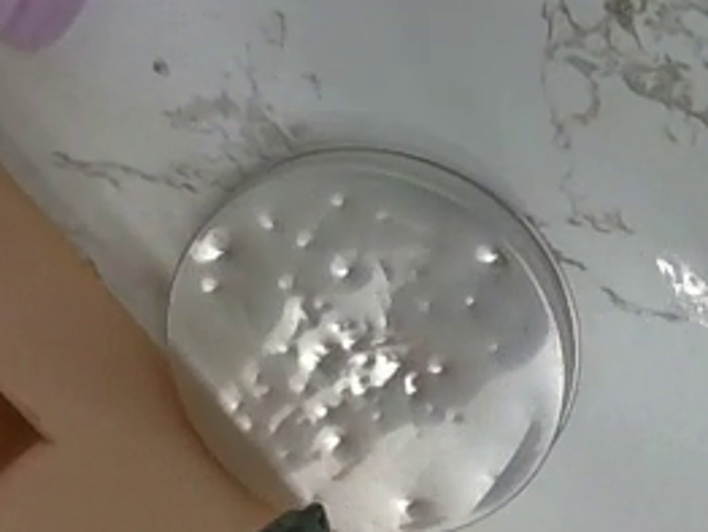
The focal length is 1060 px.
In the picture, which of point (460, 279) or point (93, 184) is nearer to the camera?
point (460, 279)

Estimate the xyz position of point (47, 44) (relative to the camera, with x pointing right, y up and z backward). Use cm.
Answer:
(-5.7, 4.2, -22.0)

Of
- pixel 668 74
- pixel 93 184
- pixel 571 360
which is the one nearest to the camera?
pixel 668 74

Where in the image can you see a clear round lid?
(376, 341)

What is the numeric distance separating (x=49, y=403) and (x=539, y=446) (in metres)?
0.095

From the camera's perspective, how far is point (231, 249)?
0.218m

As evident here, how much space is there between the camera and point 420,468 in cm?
22.1

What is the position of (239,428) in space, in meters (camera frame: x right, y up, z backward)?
(-0.024, -0.035, -0.231)

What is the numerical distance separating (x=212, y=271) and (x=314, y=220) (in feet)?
0.082

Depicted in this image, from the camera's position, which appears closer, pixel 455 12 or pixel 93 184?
pixel 455 12

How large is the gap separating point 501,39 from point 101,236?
0.097m

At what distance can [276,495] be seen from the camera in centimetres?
23.5

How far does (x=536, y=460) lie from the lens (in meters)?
0.214

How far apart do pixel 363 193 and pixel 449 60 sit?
29 mm

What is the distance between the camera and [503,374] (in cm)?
20.9

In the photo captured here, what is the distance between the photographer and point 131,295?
0.243m

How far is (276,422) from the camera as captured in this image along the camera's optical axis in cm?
22.8

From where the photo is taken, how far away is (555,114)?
200 mm
